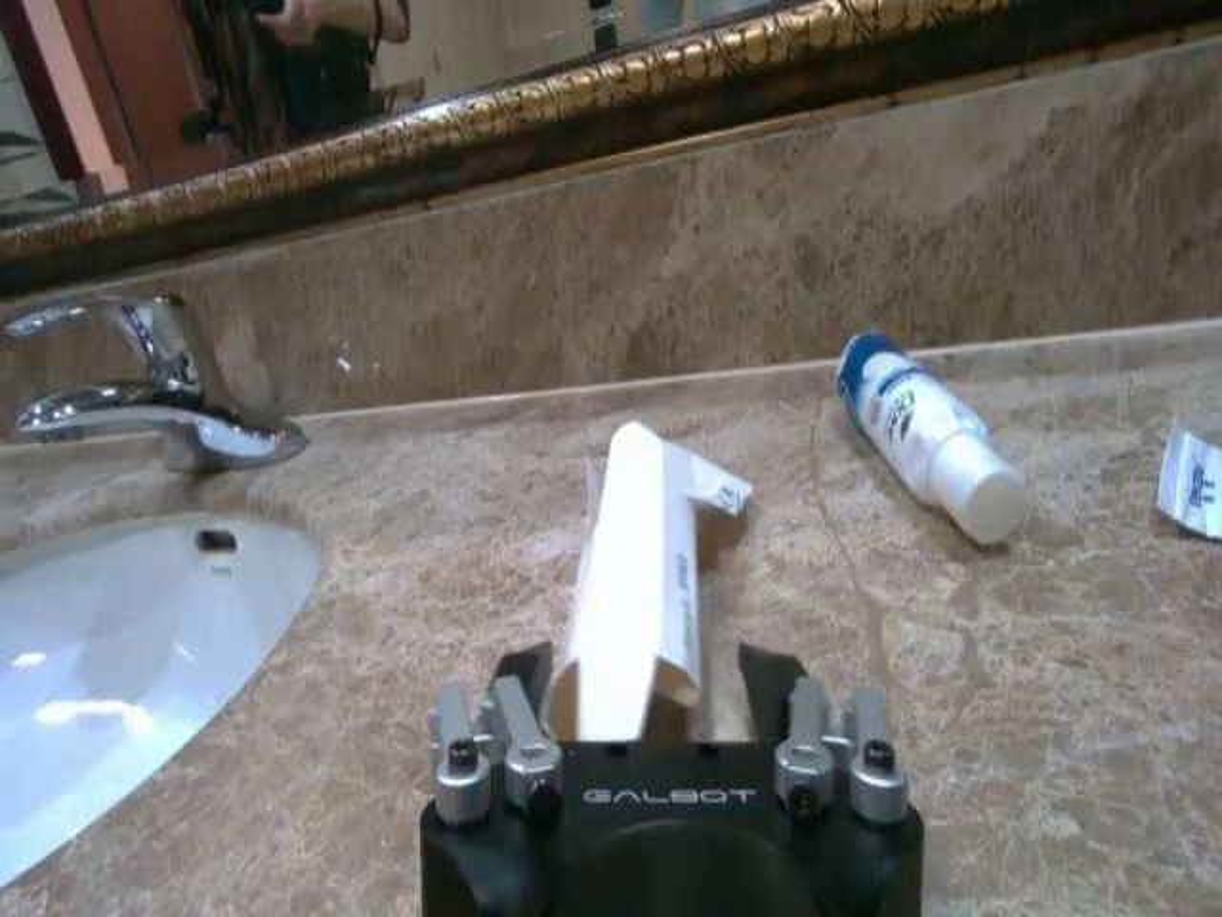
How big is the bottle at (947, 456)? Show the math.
True span ≈ 12.5 cm
Endpoints: (845, 354), (1016, 526)
Span in the image = √((1016 − 845)² + (526 − 354)²) = 243 px
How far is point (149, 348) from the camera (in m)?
0.488
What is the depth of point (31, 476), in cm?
69.3
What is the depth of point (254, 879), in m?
0.210
